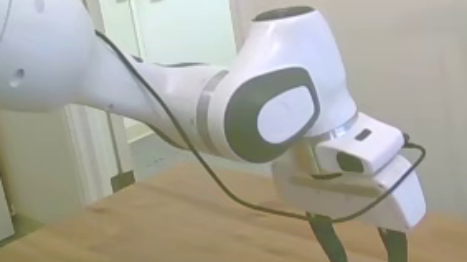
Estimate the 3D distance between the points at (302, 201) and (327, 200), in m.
0.04
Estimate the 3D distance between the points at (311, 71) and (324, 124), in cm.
6.0
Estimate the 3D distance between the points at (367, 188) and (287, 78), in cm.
16.3
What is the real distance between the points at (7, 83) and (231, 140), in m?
0.21
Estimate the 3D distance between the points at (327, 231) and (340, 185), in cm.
9.5
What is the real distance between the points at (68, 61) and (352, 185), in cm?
34.8
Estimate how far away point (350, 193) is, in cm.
71.3
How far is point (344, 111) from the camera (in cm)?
68.2
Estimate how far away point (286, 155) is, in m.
0.77
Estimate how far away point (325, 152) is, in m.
0.68
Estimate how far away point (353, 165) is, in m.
0.66
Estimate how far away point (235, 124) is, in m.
0.60
